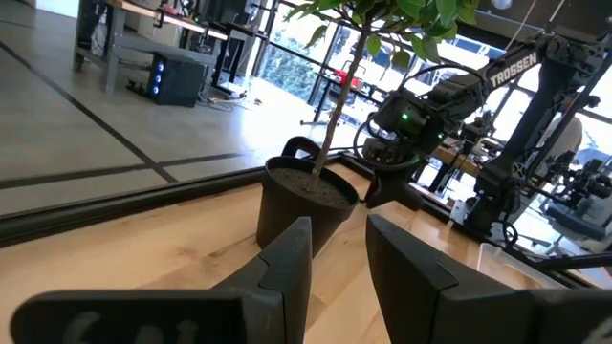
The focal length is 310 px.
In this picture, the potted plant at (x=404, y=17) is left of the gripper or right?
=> Right.
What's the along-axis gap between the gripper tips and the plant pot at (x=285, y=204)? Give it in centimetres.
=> Approximately 20.7 cm.
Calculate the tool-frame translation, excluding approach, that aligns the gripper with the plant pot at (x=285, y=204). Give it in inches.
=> Left by 1.4 in, down by 3.5 in.
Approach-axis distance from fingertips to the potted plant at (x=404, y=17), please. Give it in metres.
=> Approximately 0.231 m.
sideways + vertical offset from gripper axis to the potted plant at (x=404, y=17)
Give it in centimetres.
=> Right by 8.0 cm, up by 9.7 cm.
